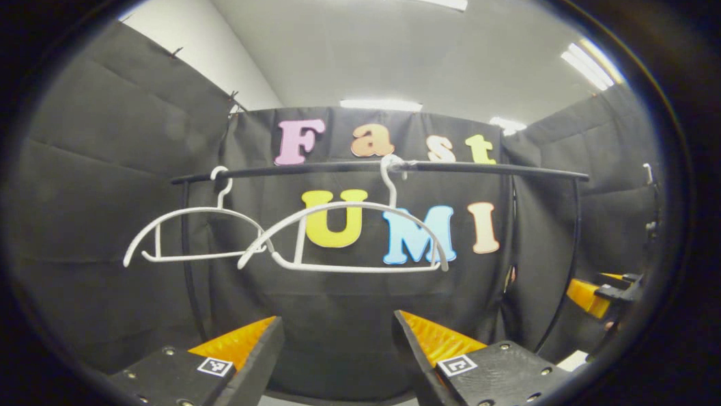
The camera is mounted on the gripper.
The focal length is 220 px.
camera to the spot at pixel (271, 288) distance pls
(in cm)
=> 60.0 centimetres.
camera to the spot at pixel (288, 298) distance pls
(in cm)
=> 59.4 centimetres.
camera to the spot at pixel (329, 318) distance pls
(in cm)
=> 58.5 centimetres.
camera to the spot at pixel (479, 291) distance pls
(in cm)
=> 59.2 centimetres.
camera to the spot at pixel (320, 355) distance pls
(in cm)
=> 56.4 centimetres.
